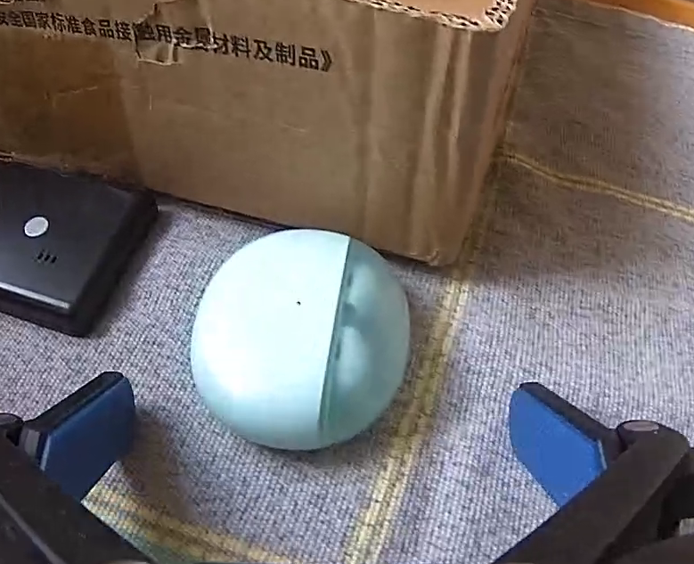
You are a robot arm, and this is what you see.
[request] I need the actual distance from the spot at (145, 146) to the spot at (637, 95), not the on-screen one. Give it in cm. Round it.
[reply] 20
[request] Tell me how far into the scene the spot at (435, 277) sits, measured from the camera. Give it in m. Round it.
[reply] 0.19
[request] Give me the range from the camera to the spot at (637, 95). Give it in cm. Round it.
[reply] 26
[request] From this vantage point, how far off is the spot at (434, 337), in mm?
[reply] 173
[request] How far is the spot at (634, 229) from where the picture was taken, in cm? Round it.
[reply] 20
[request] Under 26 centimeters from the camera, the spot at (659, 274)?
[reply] Yes
